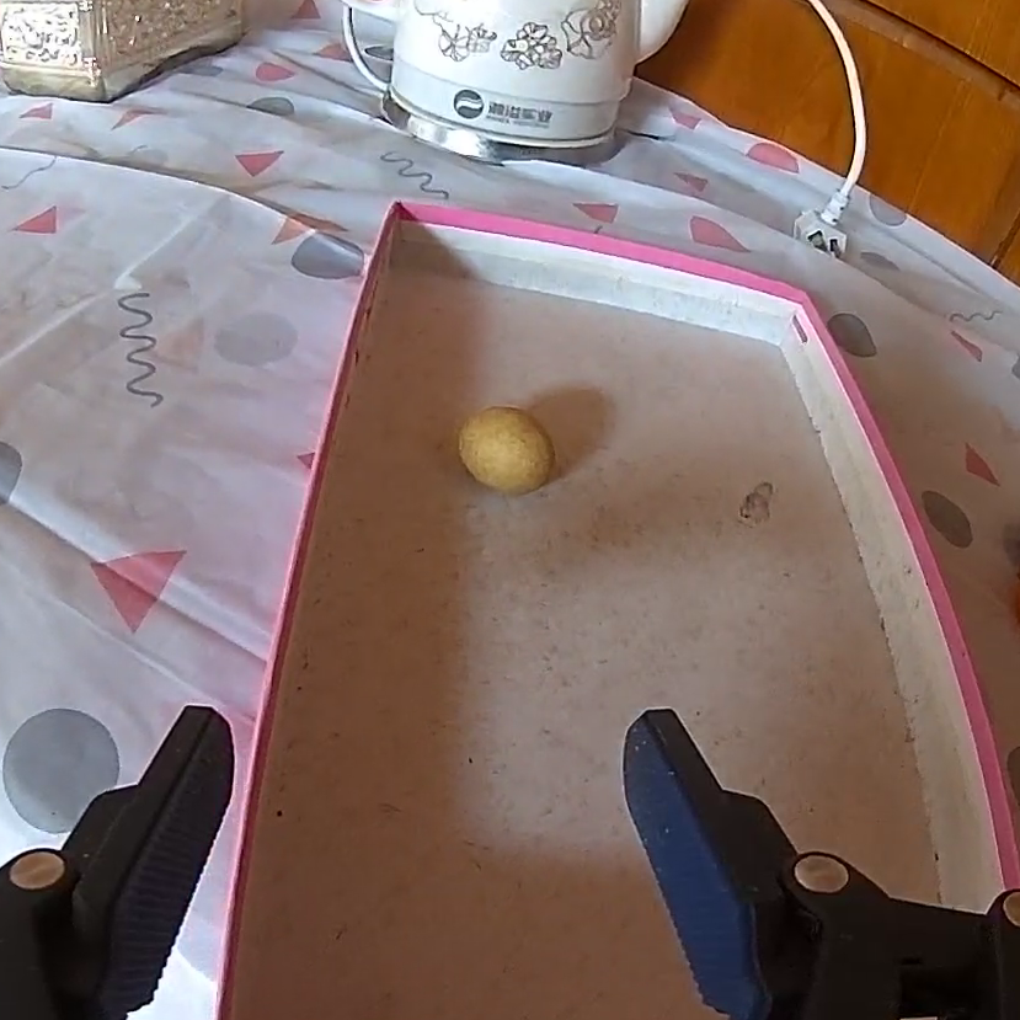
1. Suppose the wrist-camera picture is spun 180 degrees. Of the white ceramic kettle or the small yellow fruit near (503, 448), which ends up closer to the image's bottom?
the white ceramic kettle
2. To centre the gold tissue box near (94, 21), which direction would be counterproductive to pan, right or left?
right
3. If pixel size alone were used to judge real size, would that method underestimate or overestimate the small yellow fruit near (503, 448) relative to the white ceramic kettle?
overestimate
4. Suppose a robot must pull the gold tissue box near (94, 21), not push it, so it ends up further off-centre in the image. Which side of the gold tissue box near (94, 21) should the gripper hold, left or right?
left
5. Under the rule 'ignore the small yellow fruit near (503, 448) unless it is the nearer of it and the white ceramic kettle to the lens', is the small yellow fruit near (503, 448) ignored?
no
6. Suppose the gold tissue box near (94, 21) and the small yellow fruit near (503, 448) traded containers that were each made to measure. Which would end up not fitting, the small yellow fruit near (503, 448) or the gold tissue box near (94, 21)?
the gold tissue box
